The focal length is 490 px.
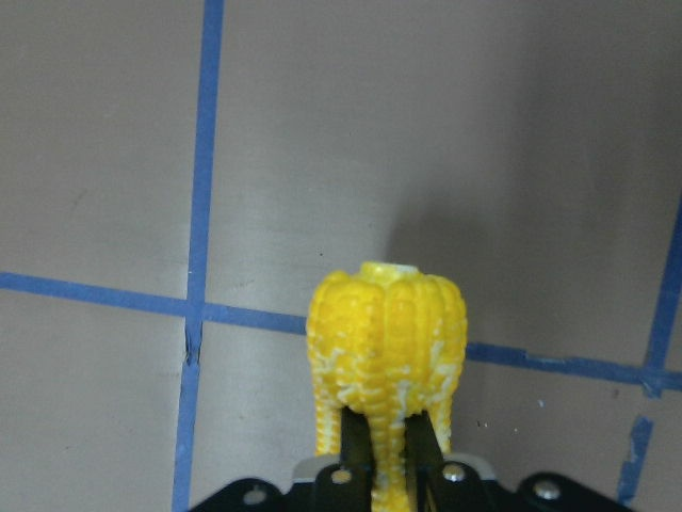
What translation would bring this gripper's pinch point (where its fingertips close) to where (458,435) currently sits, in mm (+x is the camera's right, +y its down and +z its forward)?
(48, 36, 101)

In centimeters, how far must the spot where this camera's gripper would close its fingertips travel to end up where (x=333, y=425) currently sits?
1.9

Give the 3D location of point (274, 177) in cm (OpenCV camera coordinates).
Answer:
(-3.5, -4.1, 25.3)

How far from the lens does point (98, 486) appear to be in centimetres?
29.1

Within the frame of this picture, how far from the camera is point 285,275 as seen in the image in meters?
0.26

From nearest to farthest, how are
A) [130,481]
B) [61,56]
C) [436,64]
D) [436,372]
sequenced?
1. [436,372]
2. [436,64]
3. [61,56]
4. [130,481]

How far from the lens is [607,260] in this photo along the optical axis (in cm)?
24.0

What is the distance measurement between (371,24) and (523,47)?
72 millimetres

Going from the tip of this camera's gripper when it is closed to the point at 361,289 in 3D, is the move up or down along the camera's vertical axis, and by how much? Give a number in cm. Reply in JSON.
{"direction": "up", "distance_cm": 4.8}

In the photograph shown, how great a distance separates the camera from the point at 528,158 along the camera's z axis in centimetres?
23.7

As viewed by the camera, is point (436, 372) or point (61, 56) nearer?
point (436, 372)

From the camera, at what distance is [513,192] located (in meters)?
0.24

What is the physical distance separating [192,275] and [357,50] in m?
0.14

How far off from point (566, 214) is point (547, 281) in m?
0.03

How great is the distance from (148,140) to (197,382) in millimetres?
133

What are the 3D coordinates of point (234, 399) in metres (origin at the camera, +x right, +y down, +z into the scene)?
(-0.060, 0.078, 0.273)

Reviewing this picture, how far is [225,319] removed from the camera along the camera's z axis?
267 mm

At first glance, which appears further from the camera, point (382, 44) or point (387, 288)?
point (382, 44)

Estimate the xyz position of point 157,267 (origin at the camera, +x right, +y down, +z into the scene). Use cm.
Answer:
(-10.1, 0.5, 26.7)

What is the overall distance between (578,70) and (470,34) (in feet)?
0.17

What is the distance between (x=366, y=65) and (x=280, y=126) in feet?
0.17

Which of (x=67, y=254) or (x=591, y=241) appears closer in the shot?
(x=591, y=241)

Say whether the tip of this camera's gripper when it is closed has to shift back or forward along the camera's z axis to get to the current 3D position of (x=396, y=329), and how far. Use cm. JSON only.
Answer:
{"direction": "back", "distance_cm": 2.2}

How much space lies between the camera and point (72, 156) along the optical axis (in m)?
0.26

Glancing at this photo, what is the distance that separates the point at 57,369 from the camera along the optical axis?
28.3 centimetres

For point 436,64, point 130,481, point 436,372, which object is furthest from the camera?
point 130,481

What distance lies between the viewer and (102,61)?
0.25 metres
